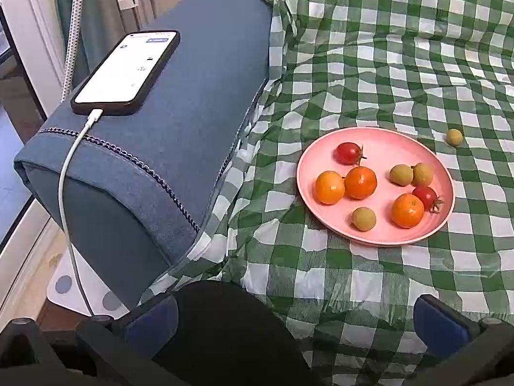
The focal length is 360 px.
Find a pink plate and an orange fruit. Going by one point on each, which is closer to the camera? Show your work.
Pink plate: at (386, 148), depth ≈ 50.0 cm
Orange fruit: at (408, 207), depth ≈ 40.4 cm
Comparison: 40.4 < 50.0
Closer: orange fruit
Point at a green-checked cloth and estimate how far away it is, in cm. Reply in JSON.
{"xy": [486, 9], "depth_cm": 62.3}
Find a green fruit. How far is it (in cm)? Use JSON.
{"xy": [400, 175], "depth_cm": 45.3}
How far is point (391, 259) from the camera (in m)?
0.39
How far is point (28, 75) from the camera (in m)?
0.82
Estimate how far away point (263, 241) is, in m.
0.39
